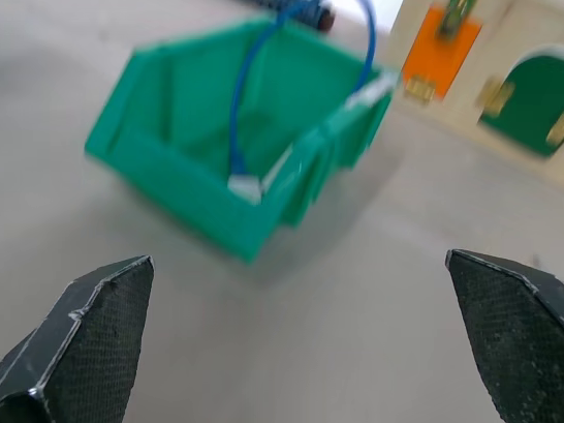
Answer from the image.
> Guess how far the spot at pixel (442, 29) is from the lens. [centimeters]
40.5 centimeters or so.
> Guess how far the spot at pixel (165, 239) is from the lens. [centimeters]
23.0 centimeters or so.
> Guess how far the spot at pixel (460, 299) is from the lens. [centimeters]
9.9 centimeters or so.
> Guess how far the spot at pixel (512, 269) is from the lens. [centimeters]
8.0 centimeters or so.
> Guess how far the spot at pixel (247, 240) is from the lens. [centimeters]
20.5 centimeters or so.
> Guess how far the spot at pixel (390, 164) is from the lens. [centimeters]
36.0 centimeters or so.
